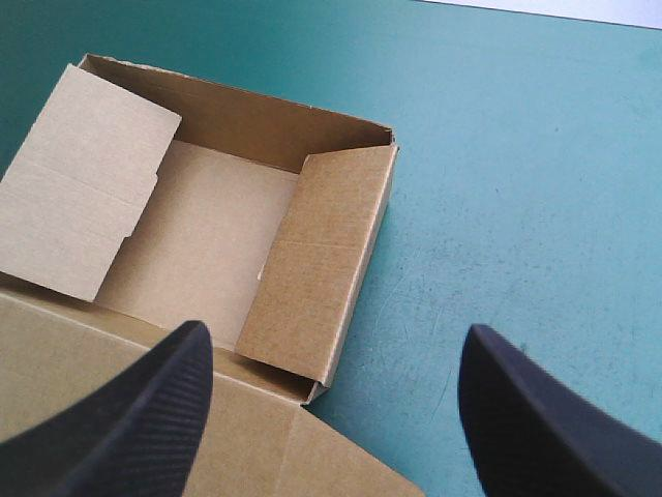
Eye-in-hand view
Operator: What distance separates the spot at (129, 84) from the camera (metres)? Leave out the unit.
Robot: 0.441
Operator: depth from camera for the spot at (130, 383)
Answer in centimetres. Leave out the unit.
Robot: 9.0
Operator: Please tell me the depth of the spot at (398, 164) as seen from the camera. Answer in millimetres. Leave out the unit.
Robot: 498
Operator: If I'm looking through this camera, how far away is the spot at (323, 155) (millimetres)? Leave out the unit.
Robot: 435
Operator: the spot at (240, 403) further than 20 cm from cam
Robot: Yes
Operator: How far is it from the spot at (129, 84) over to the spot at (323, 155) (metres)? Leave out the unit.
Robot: 0.177
